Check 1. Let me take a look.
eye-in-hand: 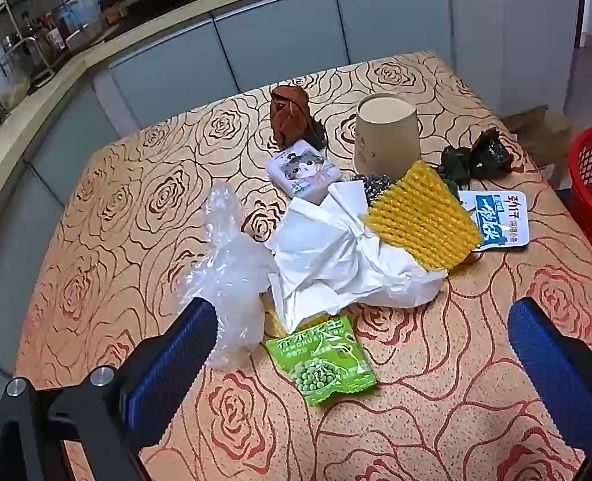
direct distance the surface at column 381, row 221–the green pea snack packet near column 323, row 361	4.4 in.
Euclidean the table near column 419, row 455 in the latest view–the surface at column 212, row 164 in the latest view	15.6 in.
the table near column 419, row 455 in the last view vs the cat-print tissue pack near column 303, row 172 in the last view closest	The table.
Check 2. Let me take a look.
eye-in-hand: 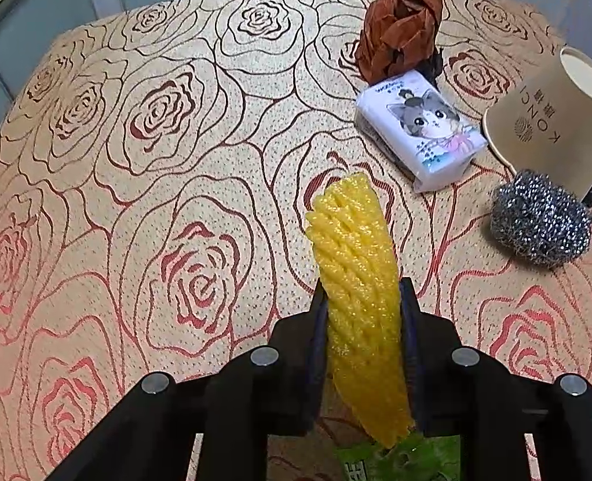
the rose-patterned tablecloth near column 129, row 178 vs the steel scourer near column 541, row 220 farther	The rose-patterned tablecloth.
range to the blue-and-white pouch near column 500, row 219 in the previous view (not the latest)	10.8 in.
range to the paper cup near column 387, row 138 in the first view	10.9 in.
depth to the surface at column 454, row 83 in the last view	9.5 in.
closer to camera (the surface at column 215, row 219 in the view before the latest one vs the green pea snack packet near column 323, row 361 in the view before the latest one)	The green pea snack packet near column 323, row 361 in the view before the latest one.
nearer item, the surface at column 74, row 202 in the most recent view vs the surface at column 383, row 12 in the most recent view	The surface at column 383, row 12 in the most recent view.
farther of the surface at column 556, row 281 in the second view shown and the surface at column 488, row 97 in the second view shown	The surface at column 488, row 97 in the second view shown.
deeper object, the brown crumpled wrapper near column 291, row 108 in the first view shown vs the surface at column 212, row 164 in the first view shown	The surface at column 212, row 164 in the first view shown.
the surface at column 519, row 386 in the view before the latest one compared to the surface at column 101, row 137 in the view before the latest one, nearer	The surface at column 519, row 386 in the view before the latest one.
